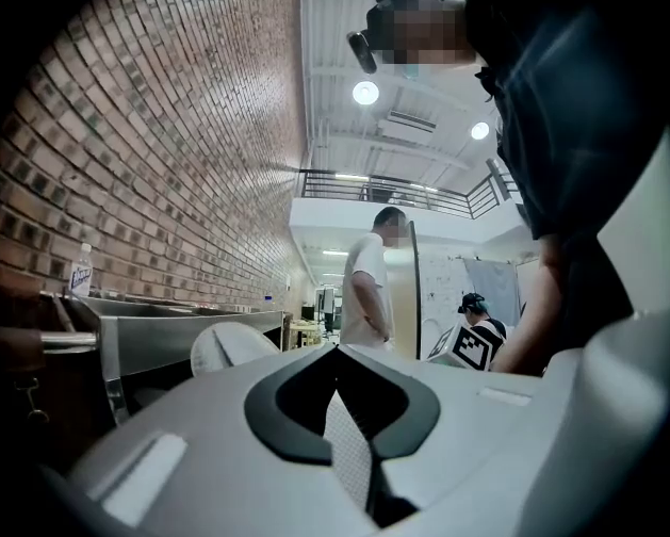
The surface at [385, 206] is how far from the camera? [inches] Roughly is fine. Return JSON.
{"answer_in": 119}
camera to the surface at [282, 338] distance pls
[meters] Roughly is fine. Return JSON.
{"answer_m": 0.80}
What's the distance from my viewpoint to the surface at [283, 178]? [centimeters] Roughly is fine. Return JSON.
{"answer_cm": 219}
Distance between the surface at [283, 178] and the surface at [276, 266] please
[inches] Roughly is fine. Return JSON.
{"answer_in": 53}
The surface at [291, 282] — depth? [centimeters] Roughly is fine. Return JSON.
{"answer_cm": 336}
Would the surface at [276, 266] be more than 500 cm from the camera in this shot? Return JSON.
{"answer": false}
